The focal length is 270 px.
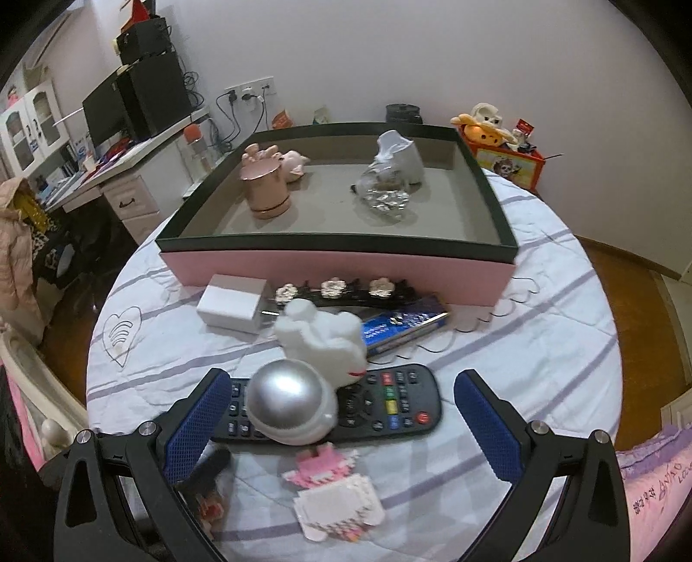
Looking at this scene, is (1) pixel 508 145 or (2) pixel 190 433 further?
(1) pixel 508 145

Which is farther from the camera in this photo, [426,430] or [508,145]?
[508,145]

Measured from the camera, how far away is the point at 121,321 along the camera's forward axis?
0.670 feet

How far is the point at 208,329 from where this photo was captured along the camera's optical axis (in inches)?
7.62

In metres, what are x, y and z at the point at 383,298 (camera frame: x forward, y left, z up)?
(0.168, -0.027, -0.001)

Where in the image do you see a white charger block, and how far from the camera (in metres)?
(232, 309), 0.181 metres

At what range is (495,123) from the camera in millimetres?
642

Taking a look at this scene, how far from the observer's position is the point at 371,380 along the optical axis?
15.1 cm

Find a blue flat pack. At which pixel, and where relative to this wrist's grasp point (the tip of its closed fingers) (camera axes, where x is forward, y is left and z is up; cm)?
(402, 329), offset (3.9, -3.9, 1.5)

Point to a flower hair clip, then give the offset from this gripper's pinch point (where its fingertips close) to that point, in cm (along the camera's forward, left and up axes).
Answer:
(337, 290), offset (3.7, 0.3, 4.0)

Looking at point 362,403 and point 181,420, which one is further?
point 362,403

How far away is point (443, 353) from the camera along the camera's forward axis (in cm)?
16.5

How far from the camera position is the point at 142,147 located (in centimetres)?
66.7

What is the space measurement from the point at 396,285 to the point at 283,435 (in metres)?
0.114

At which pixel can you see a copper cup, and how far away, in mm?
(265, 190), 241 mm

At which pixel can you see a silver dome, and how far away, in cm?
(303,389), 11.4 cm

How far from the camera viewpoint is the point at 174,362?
6.95 inches

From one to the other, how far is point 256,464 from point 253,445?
1.3cm

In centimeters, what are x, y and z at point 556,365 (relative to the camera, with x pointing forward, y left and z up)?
(14.3, -15.7, -5.1)

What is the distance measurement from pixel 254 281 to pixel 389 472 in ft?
0.526

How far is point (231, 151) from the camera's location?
110.5 centimetres

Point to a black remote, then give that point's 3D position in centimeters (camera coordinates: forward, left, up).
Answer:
[389, 407], at (14.1, -2.8, -6.3)

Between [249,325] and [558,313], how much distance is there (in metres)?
0.246
